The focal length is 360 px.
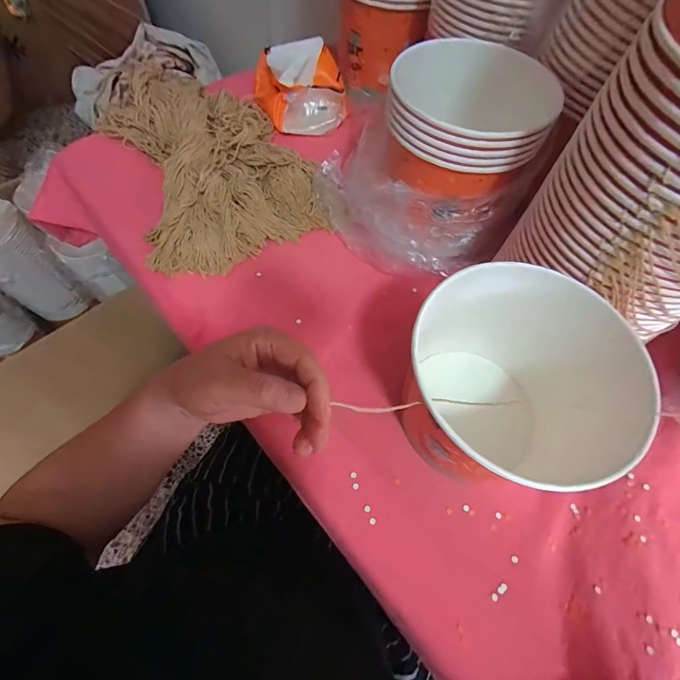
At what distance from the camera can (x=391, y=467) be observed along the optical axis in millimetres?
330

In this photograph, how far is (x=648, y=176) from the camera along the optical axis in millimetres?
216

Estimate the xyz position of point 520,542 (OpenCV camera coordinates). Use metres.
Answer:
(0.156, 0.176, 0.309)

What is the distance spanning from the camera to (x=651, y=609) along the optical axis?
29.1 centimetres

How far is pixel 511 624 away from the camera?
0.283 m

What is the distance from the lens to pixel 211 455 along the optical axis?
0.559 meters

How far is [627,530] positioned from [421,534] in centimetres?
18.6

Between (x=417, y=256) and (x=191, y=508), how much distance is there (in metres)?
0.441

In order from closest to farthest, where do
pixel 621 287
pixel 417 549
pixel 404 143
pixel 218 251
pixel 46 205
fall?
pixel 621 287, pixel 417 549, pixel 404 143, pixel 218 251, pixel 46 205

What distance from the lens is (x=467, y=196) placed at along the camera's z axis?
361 mm

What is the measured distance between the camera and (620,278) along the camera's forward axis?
0.852 ft

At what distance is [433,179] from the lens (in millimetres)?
356

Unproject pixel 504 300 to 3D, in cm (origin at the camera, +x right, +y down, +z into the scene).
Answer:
(14.3, -3.4, 31.0)

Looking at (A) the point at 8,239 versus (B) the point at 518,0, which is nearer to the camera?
(B) the point at 518,0

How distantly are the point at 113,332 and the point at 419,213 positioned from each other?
2.427 feet

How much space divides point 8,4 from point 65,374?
186.2 centimetres

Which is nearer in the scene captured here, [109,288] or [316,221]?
[316,221]

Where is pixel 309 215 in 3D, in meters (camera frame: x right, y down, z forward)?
(-0.038, -0.154, 0.443)

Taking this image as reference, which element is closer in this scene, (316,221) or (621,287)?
(621,287)

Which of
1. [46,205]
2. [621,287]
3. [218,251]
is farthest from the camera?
[46,205]

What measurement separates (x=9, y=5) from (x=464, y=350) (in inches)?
94.60

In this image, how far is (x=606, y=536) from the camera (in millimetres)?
316

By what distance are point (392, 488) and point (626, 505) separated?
0.217 metres
